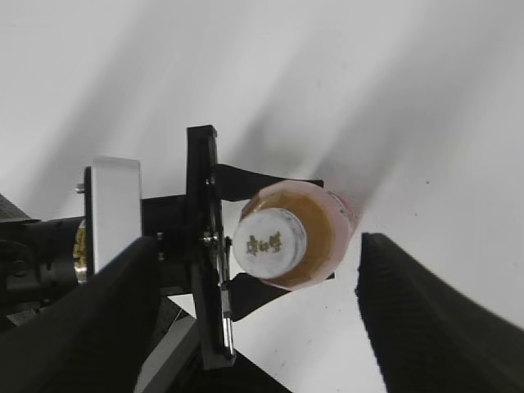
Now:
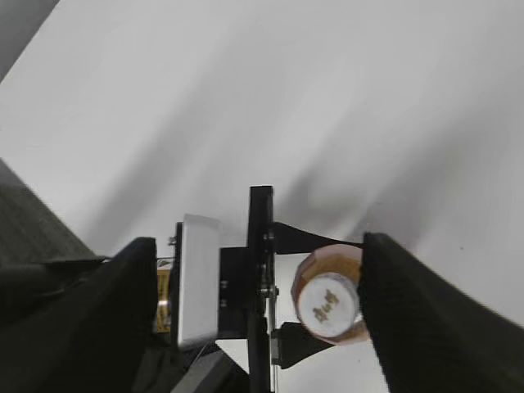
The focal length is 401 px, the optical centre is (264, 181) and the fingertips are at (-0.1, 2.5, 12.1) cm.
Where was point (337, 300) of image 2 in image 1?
[279, 235]
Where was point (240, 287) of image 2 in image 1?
[179, 238]
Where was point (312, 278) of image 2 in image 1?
[250, 214]
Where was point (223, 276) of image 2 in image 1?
[156, 226]
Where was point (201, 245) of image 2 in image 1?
[115, 188]
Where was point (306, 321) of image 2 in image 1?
[244, 262]
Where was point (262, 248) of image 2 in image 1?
[205, 195]
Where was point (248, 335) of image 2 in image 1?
[193, 288]
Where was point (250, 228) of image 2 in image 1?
[188, 174]
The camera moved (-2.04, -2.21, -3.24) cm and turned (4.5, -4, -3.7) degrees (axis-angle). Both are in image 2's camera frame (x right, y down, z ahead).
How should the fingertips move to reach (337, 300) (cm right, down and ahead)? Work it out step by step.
Match in image 1: (279, 235)
Lens distortion: small
With the camera's turn undone = (279, 235) rotated by (-4.5, 4, 3.7) degrees = (303, 270)
Disparity in x = 303 - 337 = -34 px
Pixels from centre = 303 - 264 = 39 px
Depth = (focal length · move right - pixels from centre · move ahead) / disparity = (401 · (-2.04) - 39 · (-3.24)) / (-34) = (-818.04 - (-126.36)) / (-34) = -691.68 / (-34) = 20.3 cm
Right of the camera = (x - centre x) · depth / focal length = (337 - 264) · 20.3 / 401 = 3.7 cm
Down from the camera = (y - centre y) · depth / focal length = (300 - 181) · 20.3 / 401 = 6.0 cm
Offset = (right, down, depth) - fingertips = (3.7, 6.0, 20.3) - (-0.1, 2.5, 12.1) = (3.8, 3.5, 8.2) cm
Between the fingers? no
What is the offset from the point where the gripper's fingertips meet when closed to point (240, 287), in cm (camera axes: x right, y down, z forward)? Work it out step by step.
Match in image 1: (179, 238)
Lens distortion: small
With the camera's turn undone = (179, 238) rotated by (-4.5, 4, 3.7) degrees = (202, 265)
Disparity in x = 202 - 240 = -38 px
Pixels from centre = 202 - 264 = -62 px
Depth = (focal length · move right - pixels from centre · move ahead) / disparity = (401 · (-2.04) - (-62) · (-3.24)) / (-38) = (-818.04 - 200.88) / (-38) = -1018.92 / (-38) = 26.8 cm
Right of the camera = (x - centre x) · depth / focal length = (240 - 264) · 26.8 / 401 = -1.6 cm
Down from the camera = (y - centre y) · depth / focal length = (287 - 181) · 26.8 / 401 = 7.1 cm
Offset = (right, down, depth) - fingertips = (-1.6, 7.1, 26.8) - (-0.1, 2.5, 12.1) = (-1.5, 4.6, 14.7) cm
Between the fingers? no
